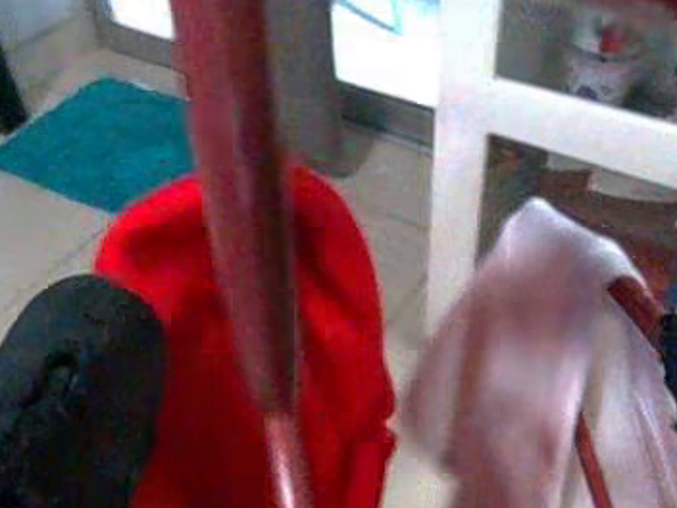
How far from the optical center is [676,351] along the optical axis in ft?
0.322

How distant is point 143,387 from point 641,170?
0.688 metres

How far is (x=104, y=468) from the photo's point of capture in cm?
7.6

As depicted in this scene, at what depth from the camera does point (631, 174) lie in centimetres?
70.9

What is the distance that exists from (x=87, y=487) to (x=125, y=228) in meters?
0.064

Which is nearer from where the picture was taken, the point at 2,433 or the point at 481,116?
the point at 2,433

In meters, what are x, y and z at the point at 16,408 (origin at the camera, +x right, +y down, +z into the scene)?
(-0.028, 0.014, 0.069)

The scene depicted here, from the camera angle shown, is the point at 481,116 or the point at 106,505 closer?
the point at 106,505

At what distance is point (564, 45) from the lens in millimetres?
817

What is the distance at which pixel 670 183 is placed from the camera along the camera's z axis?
0.691 m

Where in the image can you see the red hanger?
(224, 179)

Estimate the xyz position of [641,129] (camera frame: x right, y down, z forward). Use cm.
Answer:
(26.6, -10.8, 67.7)

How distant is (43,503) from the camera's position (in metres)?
0.066

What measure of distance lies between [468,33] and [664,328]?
651 mm

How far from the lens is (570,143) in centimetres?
72.8

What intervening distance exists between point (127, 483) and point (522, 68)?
28.86 inches

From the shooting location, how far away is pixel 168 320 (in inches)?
4.43

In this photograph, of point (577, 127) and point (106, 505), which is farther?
point (577, 127)
